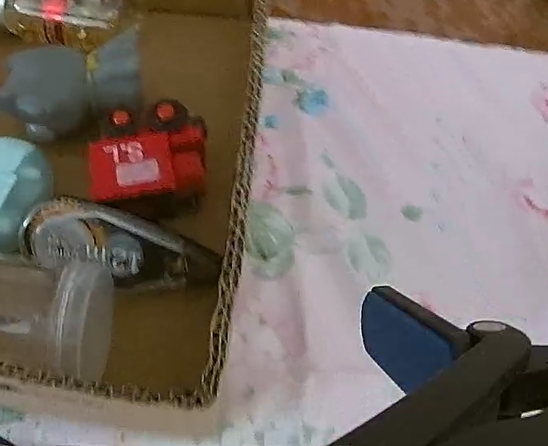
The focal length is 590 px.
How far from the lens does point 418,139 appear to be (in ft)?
1.07

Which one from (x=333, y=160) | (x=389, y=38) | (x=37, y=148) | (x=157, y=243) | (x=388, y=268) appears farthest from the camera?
(x=389, y=38)

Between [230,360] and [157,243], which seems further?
[230,360]

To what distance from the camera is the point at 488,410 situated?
80mm

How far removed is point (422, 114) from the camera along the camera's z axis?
13.27 inches

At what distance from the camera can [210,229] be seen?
0.27 meters

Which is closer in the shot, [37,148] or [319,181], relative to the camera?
[37,148]

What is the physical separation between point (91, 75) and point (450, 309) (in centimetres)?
20.5

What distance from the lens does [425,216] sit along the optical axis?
305mm

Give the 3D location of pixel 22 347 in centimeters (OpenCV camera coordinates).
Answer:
(-8.5, 4.5, 19.2)

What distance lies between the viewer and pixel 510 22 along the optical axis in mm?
390

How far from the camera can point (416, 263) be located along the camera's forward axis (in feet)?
0.96

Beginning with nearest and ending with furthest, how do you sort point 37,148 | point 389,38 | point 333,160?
1. point 37,148
2. point 333,160
3. point 389,38

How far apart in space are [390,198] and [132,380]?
15.7 centimetres

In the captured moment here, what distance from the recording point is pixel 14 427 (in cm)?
23.4

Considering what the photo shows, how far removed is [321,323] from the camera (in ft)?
0.90

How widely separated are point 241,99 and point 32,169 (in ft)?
0.38

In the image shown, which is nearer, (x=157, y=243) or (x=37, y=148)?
(x=157, y=243)

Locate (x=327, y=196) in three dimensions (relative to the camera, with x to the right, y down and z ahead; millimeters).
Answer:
(27, -13, 306)

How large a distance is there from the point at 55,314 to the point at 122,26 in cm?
16.4

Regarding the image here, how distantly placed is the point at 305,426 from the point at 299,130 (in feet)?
0.51

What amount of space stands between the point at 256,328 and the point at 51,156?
0.423ft

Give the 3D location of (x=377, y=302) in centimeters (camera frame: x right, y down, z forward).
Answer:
(2.4, 1.8, 13.4)
